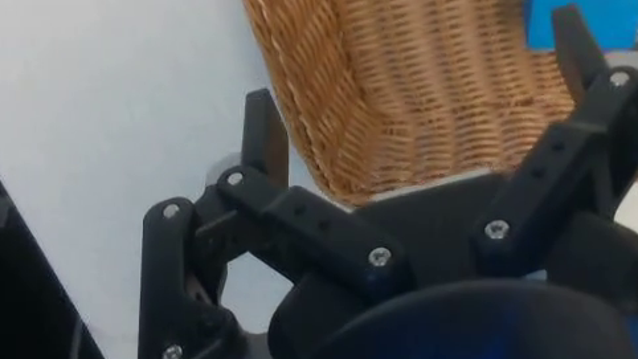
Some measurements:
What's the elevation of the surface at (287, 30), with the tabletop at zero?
Approximately 5.3 cm

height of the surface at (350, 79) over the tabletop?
Approximately 1.6 cm

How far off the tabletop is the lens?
Approximately 43.1 cm

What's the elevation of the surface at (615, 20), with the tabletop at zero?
Approximately 6.4 cm

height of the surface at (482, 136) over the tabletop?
Approximately 2.4 cm

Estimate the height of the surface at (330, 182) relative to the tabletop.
Approximately 6.1 cm

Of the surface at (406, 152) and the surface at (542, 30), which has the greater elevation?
The surface at (542, 30)

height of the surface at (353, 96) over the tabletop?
Approximately 1.7 cm

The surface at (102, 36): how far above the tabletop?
Approximately 0.0 cm

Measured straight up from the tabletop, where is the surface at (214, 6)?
Approximately 0.0 cm

